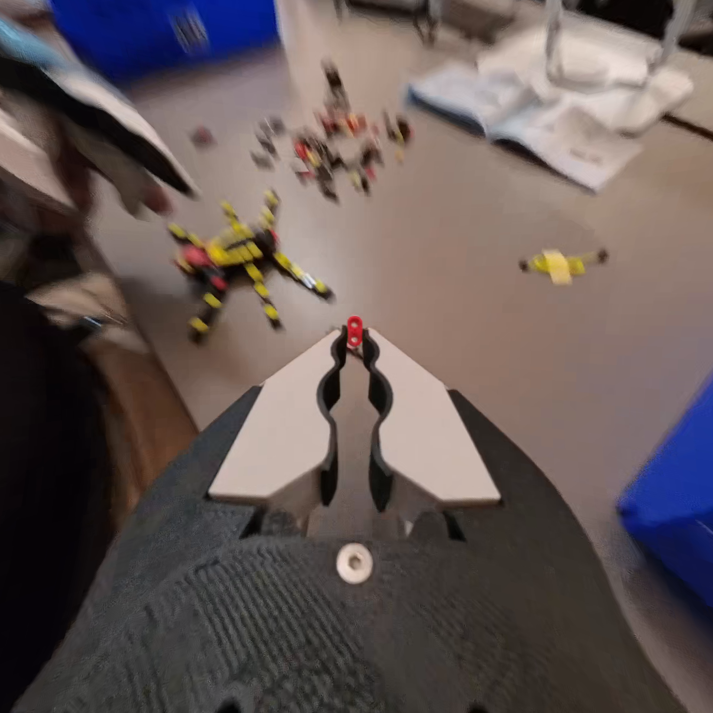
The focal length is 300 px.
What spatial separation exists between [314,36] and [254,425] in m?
0.650

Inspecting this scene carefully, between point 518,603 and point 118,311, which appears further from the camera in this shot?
point 118,311

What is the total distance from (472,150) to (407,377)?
1.155 feet

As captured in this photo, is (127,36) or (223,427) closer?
(223,427)

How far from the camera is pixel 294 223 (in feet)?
0.967

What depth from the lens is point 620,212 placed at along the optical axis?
285 mm

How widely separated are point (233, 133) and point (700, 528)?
50.9cm

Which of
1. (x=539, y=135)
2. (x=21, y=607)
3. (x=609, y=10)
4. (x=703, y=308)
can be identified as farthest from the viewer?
(x=609, y=10)

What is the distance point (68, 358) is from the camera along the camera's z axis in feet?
0.728

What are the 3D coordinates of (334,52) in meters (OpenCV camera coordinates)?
(-0.033, -0.452, 0.445)

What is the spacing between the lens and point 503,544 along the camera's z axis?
0.056m

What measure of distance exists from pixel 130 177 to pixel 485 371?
0.885 feet

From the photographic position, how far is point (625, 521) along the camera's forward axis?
149mm

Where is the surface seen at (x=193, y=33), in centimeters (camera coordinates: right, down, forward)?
(-23.1, -45.7, 42.3)

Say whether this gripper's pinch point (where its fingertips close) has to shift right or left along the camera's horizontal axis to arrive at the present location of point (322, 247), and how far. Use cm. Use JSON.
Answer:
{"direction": "left", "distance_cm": 3.2}

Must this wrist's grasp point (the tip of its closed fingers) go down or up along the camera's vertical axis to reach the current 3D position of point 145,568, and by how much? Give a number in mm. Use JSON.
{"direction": "down", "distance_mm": 52}

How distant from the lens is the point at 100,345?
0.248 m

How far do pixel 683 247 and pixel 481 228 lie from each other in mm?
173

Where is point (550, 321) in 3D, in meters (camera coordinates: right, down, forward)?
(0.153, -0.027, 0.236)

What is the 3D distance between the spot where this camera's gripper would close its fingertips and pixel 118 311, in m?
0.241

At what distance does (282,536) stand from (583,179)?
40.6 cm

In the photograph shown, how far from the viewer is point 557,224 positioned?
281mm

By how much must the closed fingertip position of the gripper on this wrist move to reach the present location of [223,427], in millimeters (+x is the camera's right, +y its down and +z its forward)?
(-36, 33, -72)

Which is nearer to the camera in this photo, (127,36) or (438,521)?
(438,521)

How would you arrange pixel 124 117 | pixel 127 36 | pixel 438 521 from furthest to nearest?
pixel 127 36, pixel 124 117, pixel 438 521

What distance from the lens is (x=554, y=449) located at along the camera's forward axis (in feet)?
0.636

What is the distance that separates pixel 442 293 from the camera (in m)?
0.252
